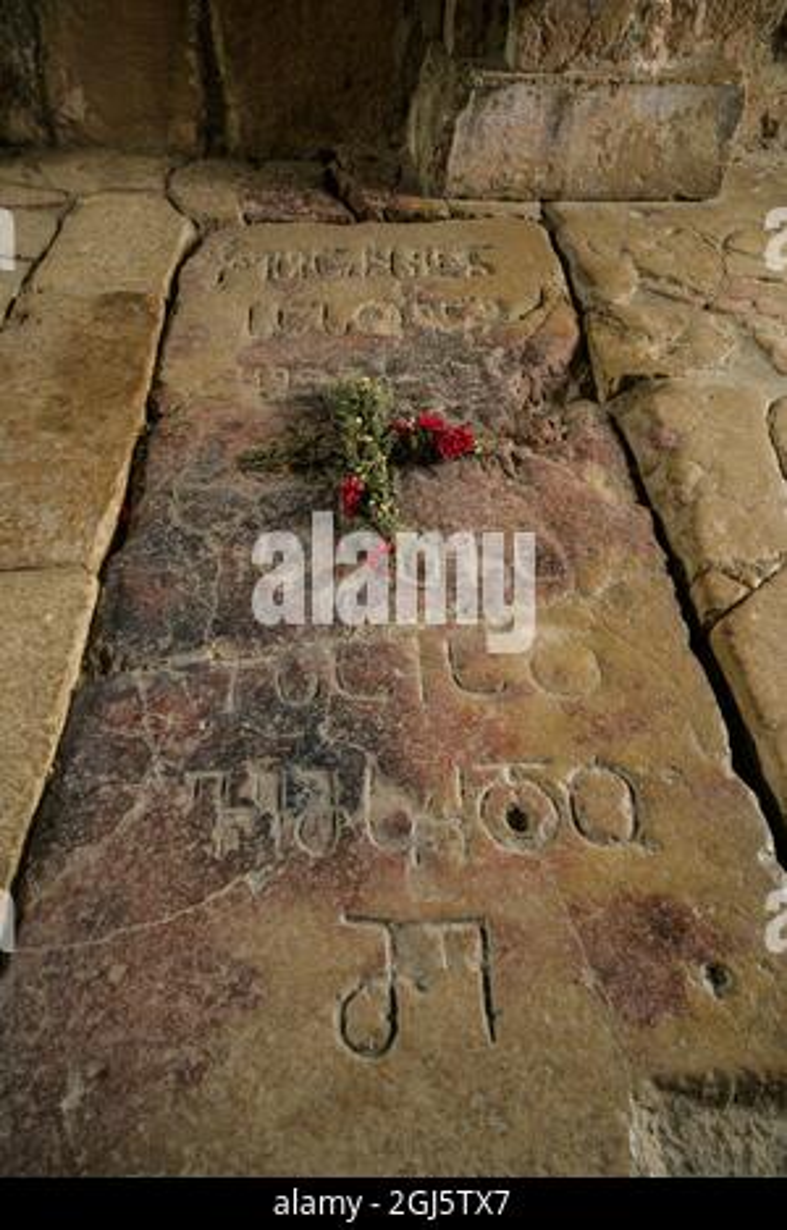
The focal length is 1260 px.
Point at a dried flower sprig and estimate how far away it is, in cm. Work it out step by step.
Pixel: (368, 449)
Endpoints: (240, 460), (478, 444)
Apparent size = √((478 - 240)² + (460 - 444)²) = 239 px
True size ≈ 36.0 cm
Distance = focal length × true size / apparent size = 1260 × 36.0 / 239 = 189.8 cm
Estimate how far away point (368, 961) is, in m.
1.42
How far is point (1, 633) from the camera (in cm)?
164.9
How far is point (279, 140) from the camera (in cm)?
263.9
